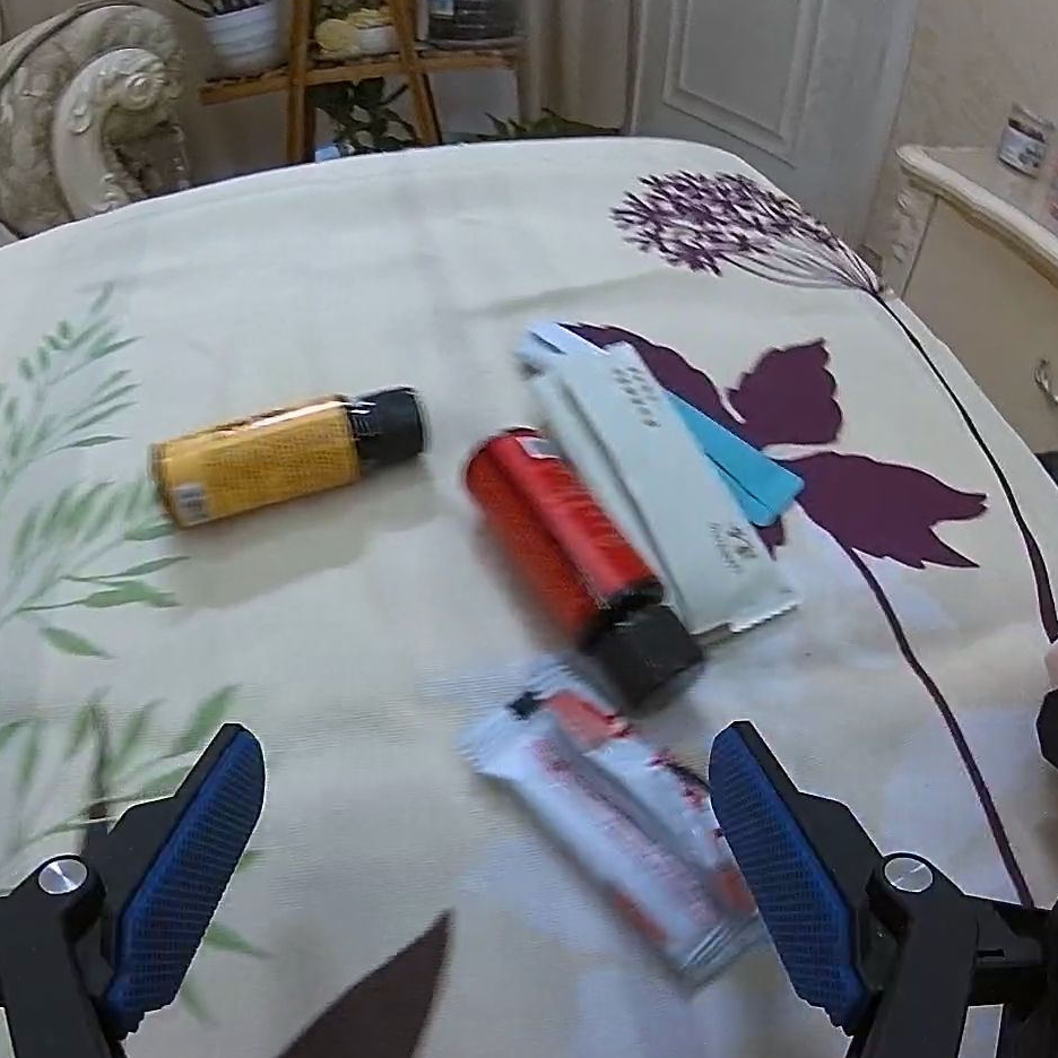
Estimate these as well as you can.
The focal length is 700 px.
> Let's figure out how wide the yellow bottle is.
2cm.
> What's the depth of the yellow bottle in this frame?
17cm.
